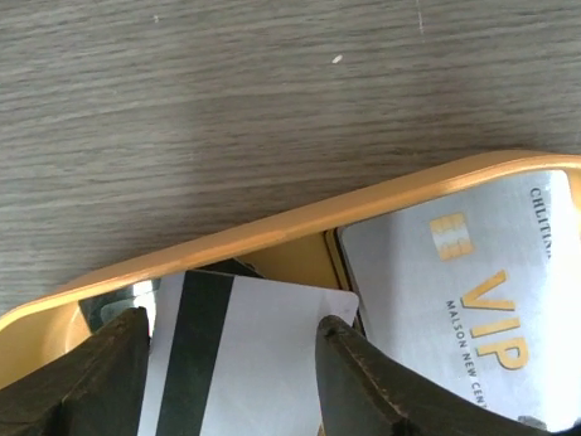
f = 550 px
Input: Where does the silver VIP card at (465, 263) sit, left or right, with respect to the gripper?
Output: For the silver VIP card at (465, 263), it's right.
Input: What is the distance between the camera and the silver VIP card at (465, 263)?
Output: Somewhere near 140 millimeters.
